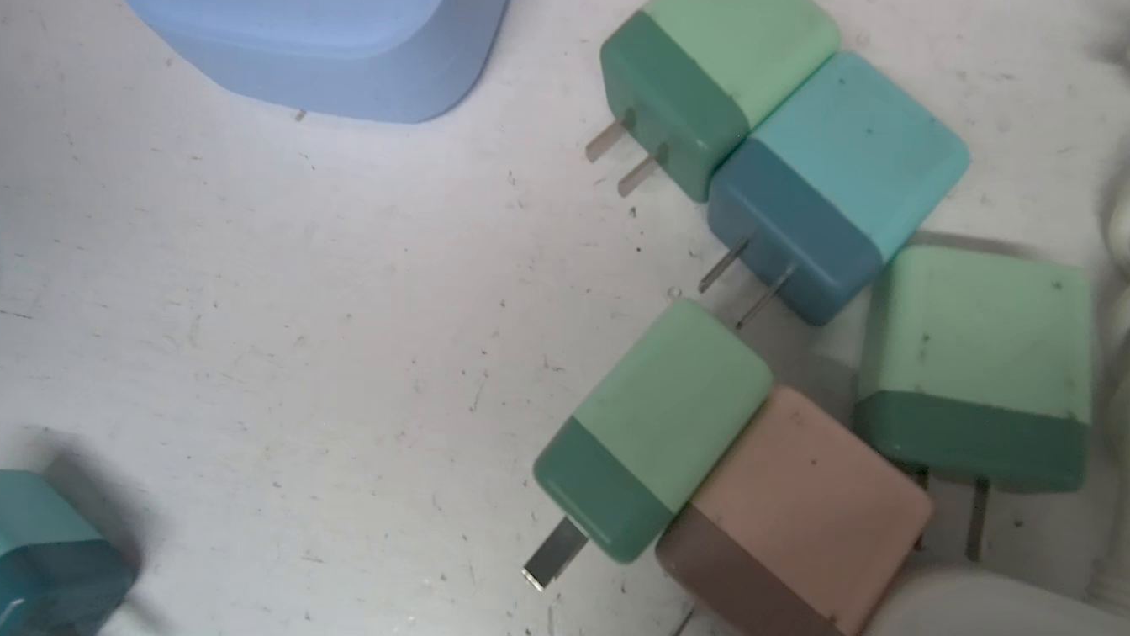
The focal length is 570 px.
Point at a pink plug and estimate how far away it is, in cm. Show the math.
Pixel: (795, 528)
Edge pixels: (730, 625), (866, 446)
Span in pixels = √((866 − 730)² + (625 − 446)²) = 225 px
Actual span ≈ 4.2 cm
Distance from the camera = focal length × actual span ÷ span in pixels = 570 × 4.2 ÷ 225 = 10.6 cm
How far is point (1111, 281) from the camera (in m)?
0.141
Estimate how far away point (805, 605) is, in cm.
10.7
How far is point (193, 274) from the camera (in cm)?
16.6
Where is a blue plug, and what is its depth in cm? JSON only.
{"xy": [831, 179], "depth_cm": 12.5}
